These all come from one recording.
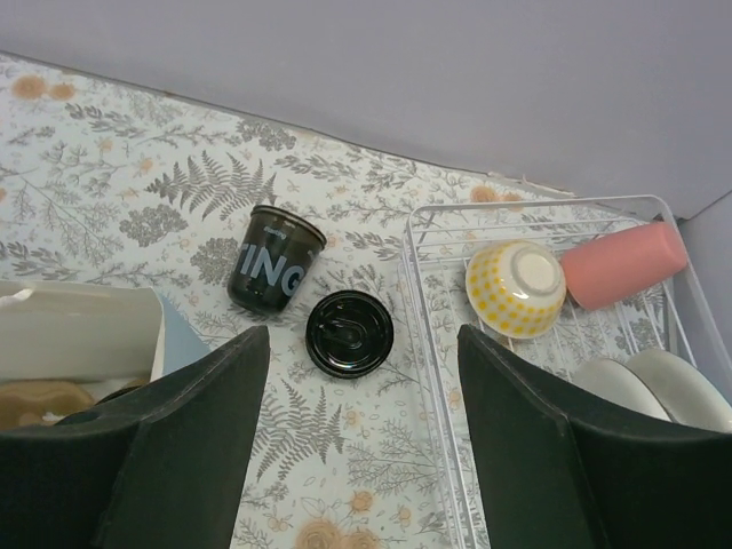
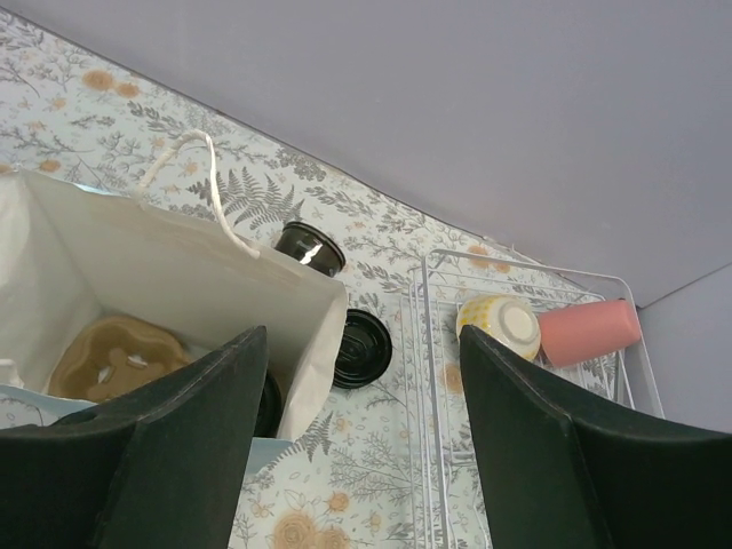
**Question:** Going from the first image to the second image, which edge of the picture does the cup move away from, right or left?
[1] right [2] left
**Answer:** [2] left

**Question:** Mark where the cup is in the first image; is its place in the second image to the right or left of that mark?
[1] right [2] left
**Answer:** [1] right

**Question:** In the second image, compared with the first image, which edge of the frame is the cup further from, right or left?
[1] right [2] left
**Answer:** [2] left

